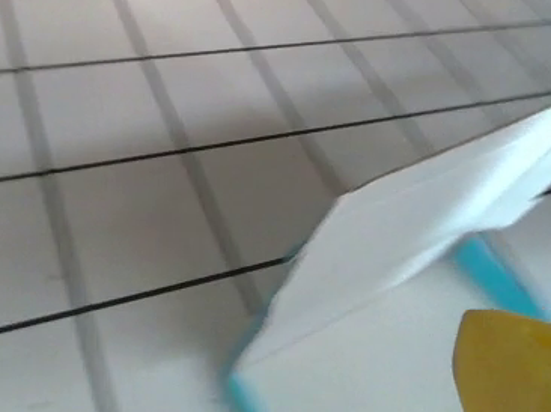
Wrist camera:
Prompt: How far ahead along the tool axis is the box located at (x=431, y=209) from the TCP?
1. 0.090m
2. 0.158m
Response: 2

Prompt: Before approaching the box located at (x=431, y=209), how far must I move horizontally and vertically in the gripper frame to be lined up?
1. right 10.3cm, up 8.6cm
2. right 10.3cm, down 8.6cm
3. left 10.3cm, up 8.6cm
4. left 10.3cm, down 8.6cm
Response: 2

